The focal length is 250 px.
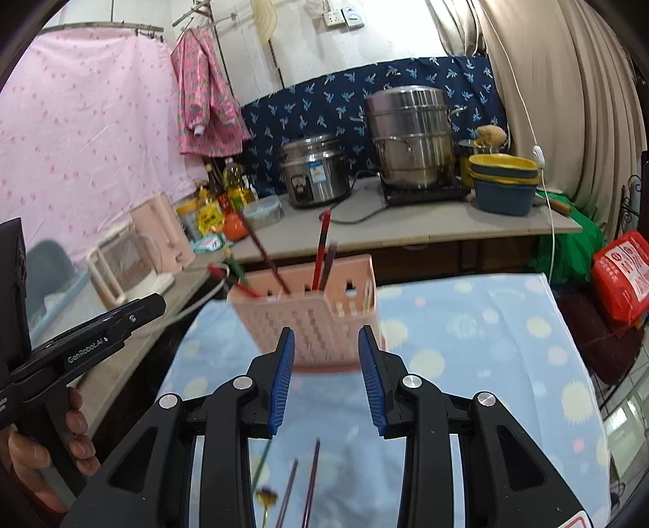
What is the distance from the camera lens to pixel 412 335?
1.184 ft

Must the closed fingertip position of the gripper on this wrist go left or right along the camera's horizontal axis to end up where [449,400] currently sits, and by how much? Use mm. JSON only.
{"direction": "right", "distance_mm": 40}

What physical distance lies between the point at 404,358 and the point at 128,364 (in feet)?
1.66

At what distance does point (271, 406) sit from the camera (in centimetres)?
7.1

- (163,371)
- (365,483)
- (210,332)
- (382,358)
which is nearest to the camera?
(382,358)

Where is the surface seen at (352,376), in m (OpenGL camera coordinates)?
(0.036, -0.143, -0.329)

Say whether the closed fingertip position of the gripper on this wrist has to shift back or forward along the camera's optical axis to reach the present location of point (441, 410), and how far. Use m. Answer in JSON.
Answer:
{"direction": "back", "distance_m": 0.068}

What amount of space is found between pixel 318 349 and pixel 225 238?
0.62 meters

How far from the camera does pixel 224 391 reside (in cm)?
7.0

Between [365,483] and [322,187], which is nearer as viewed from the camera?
[365,483]

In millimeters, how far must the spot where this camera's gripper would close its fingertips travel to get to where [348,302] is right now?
217

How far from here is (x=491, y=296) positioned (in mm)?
375

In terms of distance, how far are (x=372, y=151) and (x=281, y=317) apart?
3.219ft

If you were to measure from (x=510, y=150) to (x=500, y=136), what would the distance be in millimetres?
202

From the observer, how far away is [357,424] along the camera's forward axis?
0.867ft

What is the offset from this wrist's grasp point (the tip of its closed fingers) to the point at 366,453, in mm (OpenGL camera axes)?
(44, -167, -99)

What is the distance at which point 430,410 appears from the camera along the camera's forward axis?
6.2cm

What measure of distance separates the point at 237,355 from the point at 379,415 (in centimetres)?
40.4

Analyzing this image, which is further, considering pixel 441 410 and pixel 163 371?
pixel 163 371

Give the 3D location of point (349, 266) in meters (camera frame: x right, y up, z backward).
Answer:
(0.029, 0.008, -0.315)

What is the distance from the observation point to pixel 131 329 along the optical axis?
13.3cm

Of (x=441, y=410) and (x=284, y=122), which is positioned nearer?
(x=441, y=410)

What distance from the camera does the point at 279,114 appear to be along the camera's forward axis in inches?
37.95

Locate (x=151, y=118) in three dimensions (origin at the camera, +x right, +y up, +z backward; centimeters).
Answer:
(-76.5, 67.7, -74.3)

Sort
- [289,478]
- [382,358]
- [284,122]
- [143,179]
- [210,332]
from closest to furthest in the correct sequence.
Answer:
[382,358] < [289,478] < [210,332] < [143,179] < [284,122]

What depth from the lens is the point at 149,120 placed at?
0.74 meters

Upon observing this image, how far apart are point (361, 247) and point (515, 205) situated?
44.8 centimetres
